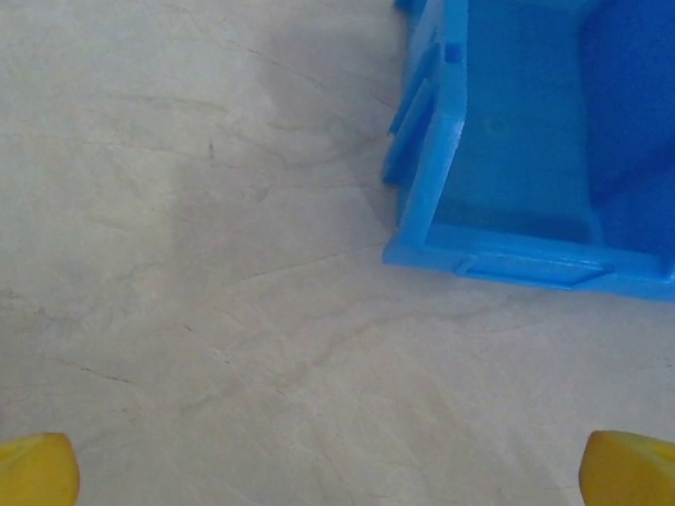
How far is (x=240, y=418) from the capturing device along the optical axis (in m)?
0.257

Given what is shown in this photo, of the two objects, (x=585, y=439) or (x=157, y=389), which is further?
(x=585, y=439)

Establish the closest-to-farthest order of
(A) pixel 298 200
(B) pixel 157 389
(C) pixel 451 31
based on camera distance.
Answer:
(C) pixel 451 31 → (B) pixel 157 389 → (A) pixel 298 200

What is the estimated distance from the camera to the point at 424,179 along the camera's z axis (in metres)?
0.223

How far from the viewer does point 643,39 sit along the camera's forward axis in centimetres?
30.8

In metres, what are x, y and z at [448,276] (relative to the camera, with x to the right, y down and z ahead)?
(0.066, 0.014, 0.302)

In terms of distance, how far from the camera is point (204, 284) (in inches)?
10.89

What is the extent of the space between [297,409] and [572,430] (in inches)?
6.19

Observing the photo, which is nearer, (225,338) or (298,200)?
(225,338)

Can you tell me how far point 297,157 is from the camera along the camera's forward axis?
31.1 cm

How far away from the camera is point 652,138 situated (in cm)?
28.7

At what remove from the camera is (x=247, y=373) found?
0.265 metres

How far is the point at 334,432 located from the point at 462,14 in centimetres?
21.0

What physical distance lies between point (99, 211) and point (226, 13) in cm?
15.8

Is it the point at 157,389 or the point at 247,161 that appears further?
the point at 247,161

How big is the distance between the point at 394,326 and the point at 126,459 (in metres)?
0.156

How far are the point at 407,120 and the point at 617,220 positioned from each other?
0.153 m

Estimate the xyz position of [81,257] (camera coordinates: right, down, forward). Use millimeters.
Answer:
(-140, 3, 270)

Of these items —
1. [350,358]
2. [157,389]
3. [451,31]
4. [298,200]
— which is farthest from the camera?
[298,200]

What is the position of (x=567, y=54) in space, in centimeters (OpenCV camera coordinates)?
(16.6, -14.3, 37.1)

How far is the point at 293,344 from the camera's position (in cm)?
27.4

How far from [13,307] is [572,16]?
0.417 metres

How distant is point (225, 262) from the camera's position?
0.926 feet
